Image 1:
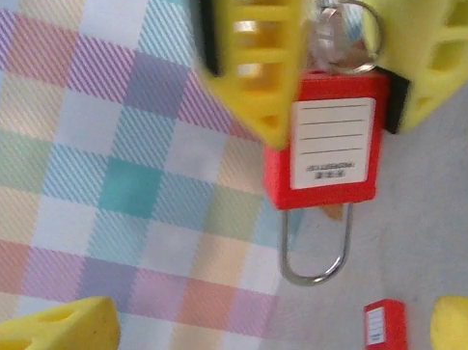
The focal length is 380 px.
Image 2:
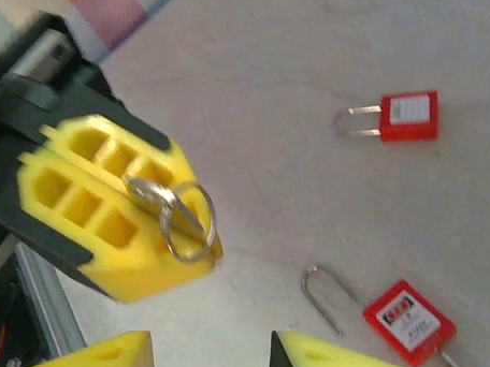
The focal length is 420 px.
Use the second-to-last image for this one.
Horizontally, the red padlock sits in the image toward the right.
